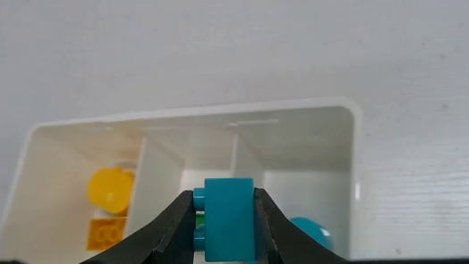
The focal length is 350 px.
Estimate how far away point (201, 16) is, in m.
0.409
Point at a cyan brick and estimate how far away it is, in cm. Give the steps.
Position in the image: (230, 218)
Opposite edges: (224, 178), (224, 261)
Span in pixels = 261 - 178 = 83 px
Actual span ≈ 3.1 cm
Depth = focal length · actual span / span in pixels = 350 · 3.1 / 83 = 13.1 cm
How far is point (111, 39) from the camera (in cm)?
46.6
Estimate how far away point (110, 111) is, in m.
0.421
